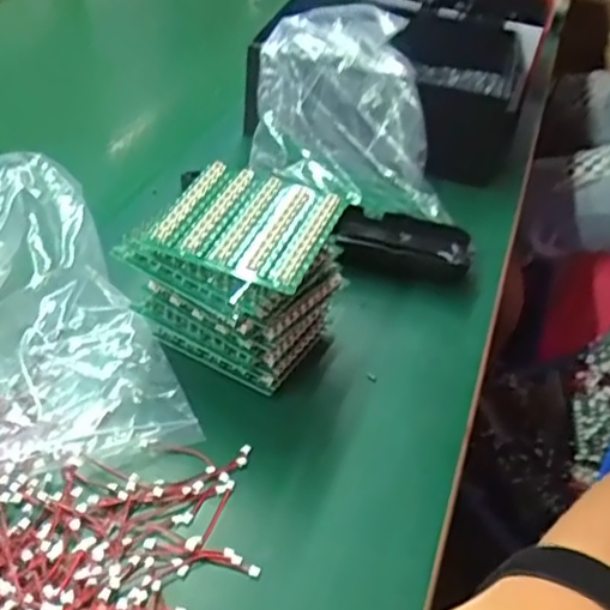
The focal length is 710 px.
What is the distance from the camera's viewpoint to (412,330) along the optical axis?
496mm

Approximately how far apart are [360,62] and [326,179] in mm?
109

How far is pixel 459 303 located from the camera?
0.53m

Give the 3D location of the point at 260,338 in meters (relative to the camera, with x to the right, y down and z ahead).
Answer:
(-0.025, 0.019, 0.400)

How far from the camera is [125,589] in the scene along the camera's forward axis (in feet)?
1.06

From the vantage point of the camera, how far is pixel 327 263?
1.416ft

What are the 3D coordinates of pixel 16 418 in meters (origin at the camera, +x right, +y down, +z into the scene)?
(-0.160, 0.063, 0.391)

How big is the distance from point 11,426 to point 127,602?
0.415 feet

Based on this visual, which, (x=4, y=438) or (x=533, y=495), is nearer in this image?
(x=4, y=438)

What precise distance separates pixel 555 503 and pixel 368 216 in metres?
0.45

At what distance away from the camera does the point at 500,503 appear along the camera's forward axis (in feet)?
2.79

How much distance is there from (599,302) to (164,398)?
1019 millimetres

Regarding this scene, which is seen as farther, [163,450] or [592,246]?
[592,246]

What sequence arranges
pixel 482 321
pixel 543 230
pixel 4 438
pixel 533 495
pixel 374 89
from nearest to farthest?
pixel 4 438 < pixel 482 321 < pixel 374 89 < pixel 533 495 < pixel 543 230

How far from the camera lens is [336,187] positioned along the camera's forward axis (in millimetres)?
585

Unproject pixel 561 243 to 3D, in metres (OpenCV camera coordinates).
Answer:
(0.396, -0.094, 1.101)

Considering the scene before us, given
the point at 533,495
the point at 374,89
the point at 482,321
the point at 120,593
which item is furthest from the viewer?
the point at 533,495

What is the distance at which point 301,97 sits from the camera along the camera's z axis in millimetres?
611

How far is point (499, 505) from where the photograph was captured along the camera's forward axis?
0.85m

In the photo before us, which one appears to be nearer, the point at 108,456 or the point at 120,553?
the point at 120,553

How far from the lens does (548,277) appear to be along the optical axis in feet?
3.91

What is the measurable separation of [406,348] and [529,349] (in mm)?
903

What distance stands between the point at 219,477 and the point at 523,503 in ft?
1.89
